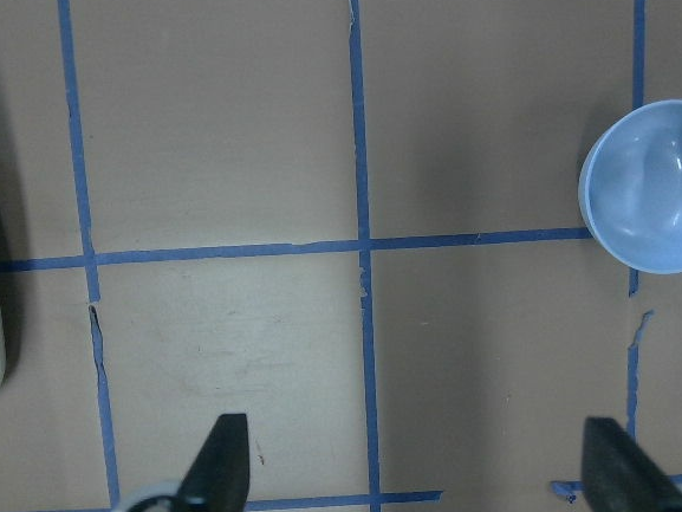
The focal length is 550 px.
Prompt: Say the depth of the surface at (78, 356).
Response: approximately 50.1 cm

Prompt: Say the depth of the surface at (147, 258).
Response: approximately 48.7 cm

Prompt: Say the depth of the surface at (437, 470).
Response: approximately 51.1 cm

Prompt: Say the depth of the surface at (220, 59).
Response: approximately 46.3 cm

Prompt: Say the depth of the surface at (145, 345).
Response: approximately 49.9 cm

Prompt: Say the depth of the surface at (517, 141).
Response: approximately 46.9 cm

